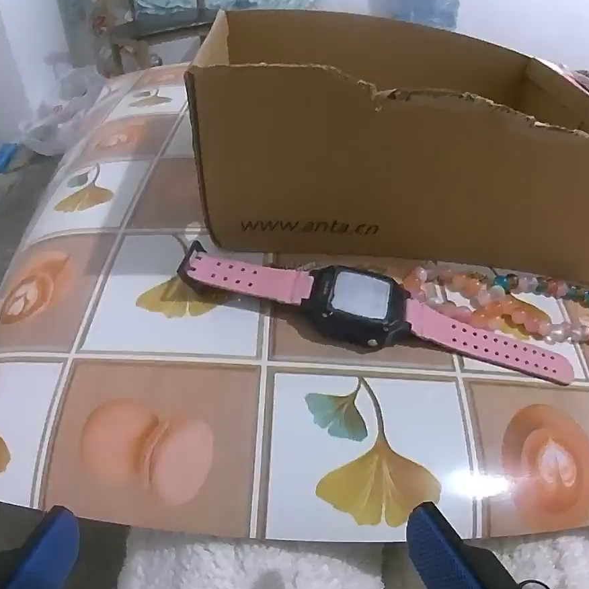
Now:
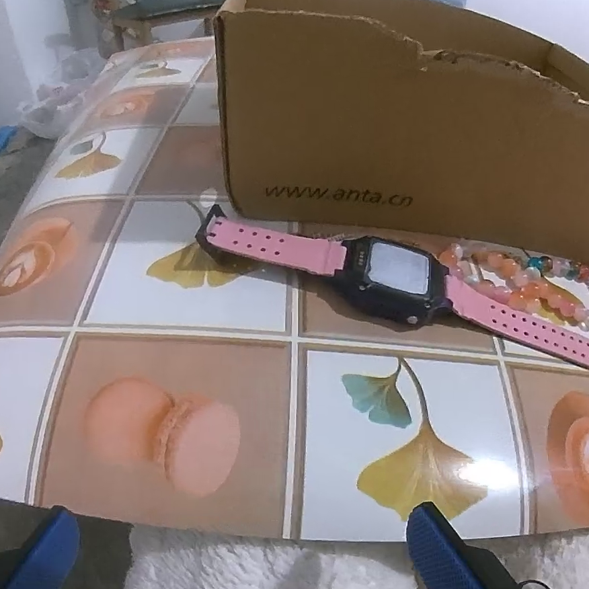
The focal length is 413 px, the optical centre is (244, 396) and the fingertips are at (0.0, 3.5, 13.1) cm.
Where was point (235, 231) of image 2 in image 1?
[213, 265]
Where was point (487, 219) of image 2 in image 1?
[455, 241]
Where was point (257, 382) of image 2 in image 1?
[229, 402]
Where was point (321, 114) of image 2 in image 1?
[287, 155]
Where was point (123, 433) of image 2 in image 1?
[114, 448]
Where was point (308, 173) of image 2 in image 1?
[279, 208]
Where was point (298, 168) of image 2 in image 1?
[270, 204]
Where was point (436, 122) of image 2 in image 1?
[396, 156]
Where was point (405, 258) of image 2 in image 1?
[367, 285]
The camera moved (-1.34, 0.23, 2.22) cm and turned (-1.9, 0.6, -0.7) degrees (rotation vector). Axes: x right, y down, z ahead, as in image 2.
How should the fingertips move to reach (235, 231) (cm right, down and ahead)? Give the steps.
Same point in image 1: (213, 265)
Lens distortion: small
Corrected for the turn = (213, 265) rotated by (1.9, -0.6, 0.7) degrees = (210, 249)
Disparity in x = 210 − 235 = -25 px
Pixels from centre = 210 − 244 = -34 px
Depth = (focal length × move right − pixels from centre × move ahead) ÷ disparity = (413 × (-1.34) − (-34) × 2.22) ÷ (-25) = (-553.42 − (-75.48)) ÷ (-25) = -477.94 ÷ (-25) = 19.1 cm
Right of the camera ≈ -0.4 cm
Down from the camera ≈ -8.1 cm
From the fingertips = (right, down, depth) − fingertips = (-0.4, -8.1, 19.1) − (0.0, 3.5, 13.1) = (-0.4, -11.6, 6.0) cm
Would closing now pinch that exact spot? no
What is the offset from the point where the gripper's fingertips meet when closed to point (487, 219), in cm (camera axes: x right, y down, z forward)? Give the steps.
Same point in image 1: (455, 241)
Lens distortion: too large to triangulate
Depth by eye ≈ 19.6 cm
Right of the camera ≈ 14.3 cm
Down from the camera ≈ -10.4 cm
From the fingertips = (right, down, depth) − fingertips = (14.3, -10.4, 19.6) − (0.0, 3.5, 13.1) = (14.3, -13.9, 6.5) cm
Would closing now pinch that exact spot? no
